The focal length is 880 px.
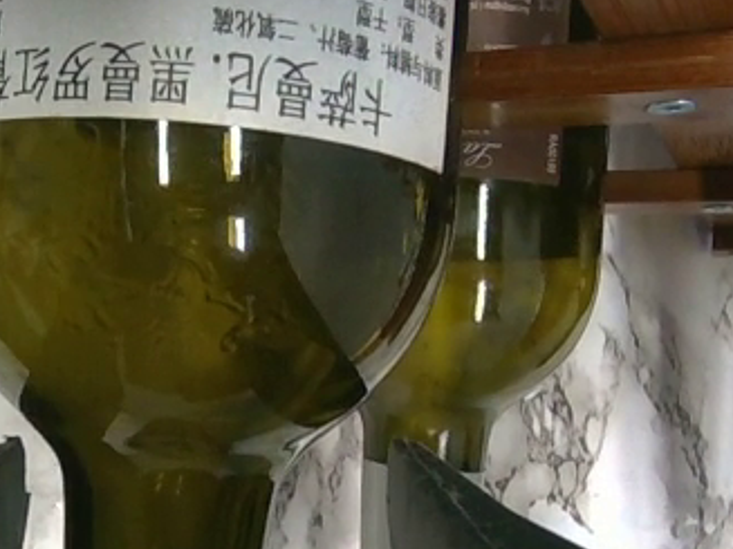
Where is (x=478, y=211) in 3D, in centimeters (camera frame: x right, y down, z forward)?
(2.3, -1.3, 19.1)

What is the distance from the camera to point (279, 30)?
0.304ft

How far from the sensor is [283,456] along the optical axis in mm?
115

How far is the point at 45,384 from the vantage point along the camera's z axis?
0.10 m

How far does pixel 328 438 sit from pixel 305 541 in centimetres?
3.5

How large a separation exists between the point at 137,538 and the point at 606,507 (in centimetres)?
25.7

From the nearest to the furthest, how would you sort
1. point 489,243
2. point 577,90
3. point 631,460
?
point 577,90
point 489,243
point 631,460

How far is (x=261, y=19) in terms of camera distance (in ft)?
0.30

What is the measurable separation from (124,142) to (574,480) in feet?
0.89

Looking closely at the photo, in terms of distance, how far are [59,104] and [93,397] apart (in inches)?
1.36

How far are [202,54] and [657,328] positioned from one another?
0.29 meters

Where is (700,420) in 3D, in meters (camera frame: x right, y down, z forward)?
(0.125, 0.056, 0.350)

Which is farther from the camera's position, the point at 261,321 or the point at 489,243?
the point at 489,243

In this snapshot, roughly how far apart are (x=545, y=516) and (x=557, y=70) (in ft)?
0.70

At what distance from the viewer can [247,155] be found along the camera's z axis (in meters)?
0.09

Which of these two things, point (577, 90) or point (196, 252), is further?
point (577, 90)

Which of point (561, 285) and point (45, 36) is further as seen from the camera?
point (561, 285)

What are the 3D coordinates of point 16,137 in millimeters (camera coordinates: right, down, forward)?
(-38, -15, 92)

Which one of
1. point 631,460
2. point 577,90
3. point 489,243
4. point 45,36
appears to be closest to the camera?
point 45,36

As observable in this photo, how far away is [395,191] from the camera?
0.336 feet

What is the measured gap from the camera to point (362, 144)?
9.8cm

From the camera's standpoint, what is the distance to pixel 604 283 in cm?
33.5

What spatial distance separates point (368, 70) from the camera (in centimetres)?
9.8
